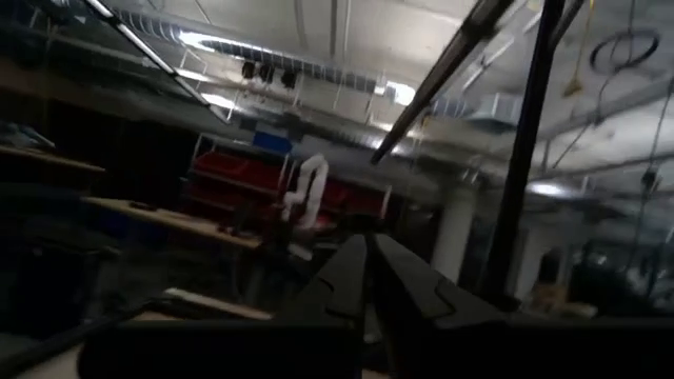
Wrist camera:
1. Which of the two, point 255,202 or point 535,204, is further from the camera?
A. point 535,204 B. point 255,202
A
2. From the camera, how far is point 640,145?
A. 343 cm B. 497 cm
A
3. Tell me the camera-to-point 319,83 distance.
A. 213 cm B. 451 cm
B
